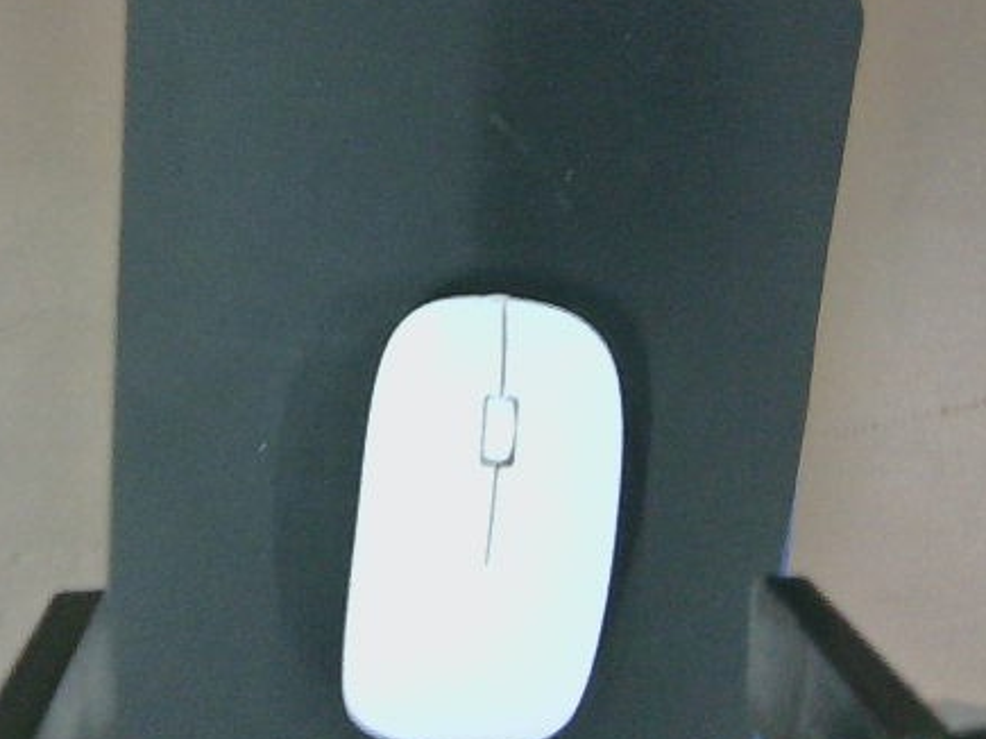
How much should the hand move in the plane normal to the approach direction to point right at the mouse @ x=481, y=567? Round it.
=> The gripper should go 2 centimeters right and 2 centimeters down.
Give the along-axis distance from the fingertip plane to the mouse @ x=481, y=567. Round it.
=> Around 7 centimeters forward.
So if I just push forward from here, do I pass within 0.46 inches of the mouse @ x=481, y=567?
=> No
